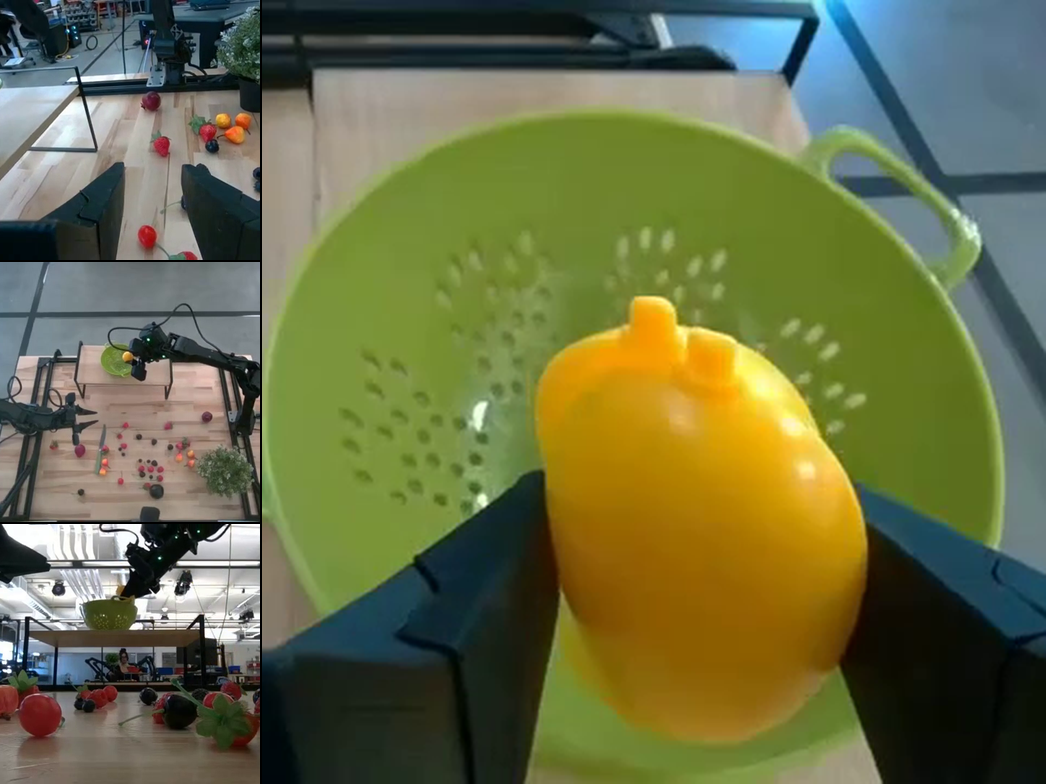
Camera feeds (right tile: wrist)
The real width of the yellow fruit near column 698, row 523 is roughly 3.7 centimeters.
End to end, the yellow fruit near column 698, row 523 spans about 5.7 centimeters.
